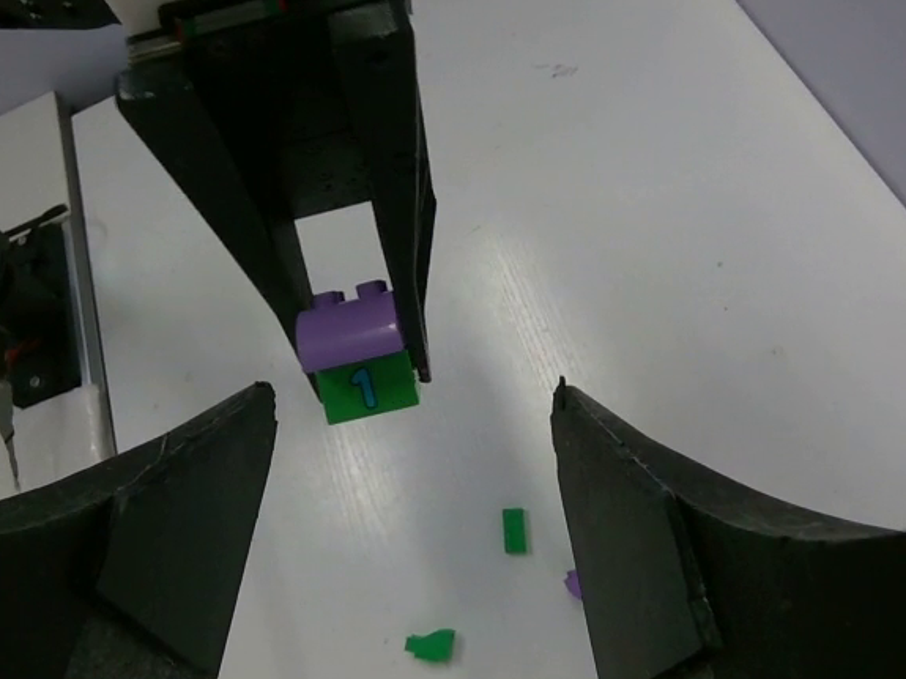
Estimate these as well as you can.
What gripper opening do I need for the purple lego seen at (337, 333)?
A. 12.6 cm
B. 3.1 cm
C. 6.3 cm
B
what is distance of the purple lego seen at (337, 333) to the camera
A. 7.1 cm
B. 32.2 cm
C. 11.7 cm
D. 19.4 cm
D
